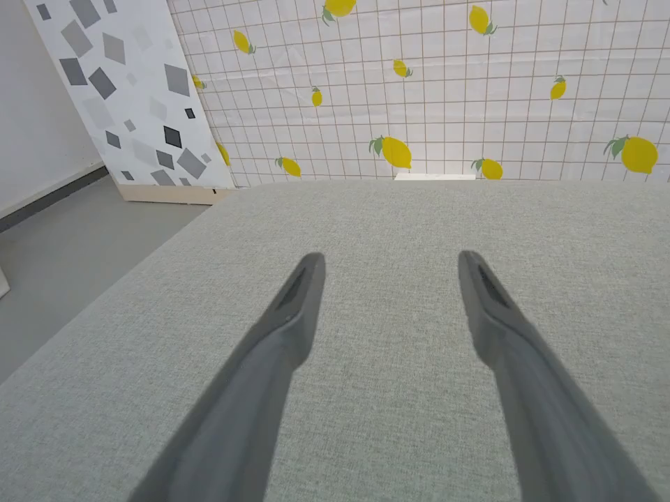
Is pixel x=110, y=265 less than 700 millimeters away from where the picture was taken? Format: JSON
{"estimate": false}

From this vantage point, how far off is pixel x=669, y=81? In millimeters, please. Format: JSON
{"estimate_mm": 615}

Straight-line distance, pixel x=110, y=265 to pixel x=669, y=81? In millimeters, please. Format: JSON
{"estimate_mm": 1571}

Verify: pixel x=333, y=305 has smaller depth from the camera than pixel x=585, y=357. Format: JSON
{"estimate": false}

